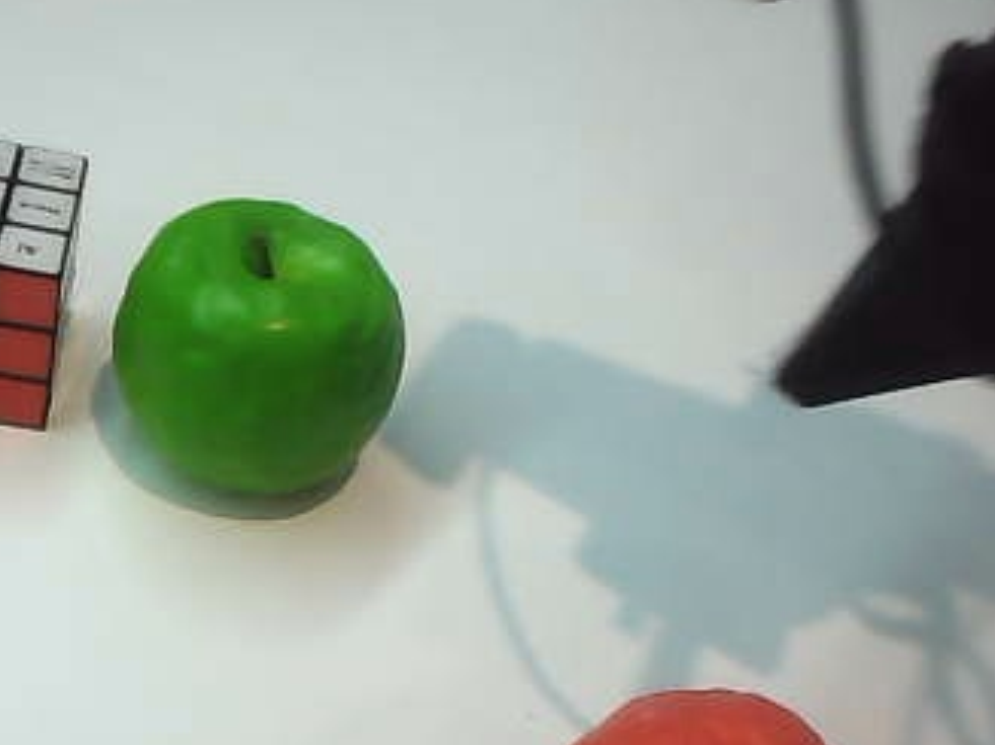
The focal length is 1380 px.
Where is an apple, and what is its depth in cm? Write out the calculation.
Position in the image: (260, 326)
Edge pixels: (212, 484), (304, 210)
Apparent span = sqrt((304 - 212)^2 + (484 - 210)^2) = 289 px
Physical span ≈ 7.9 cm
Depth = focal length * physical span / apparent span = 1380 * 7.9 / 289 = 37.7 cm
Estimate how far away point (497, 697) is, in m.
0.37
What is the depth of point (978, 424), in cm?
49.8
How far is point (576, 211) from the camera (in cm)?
53.9
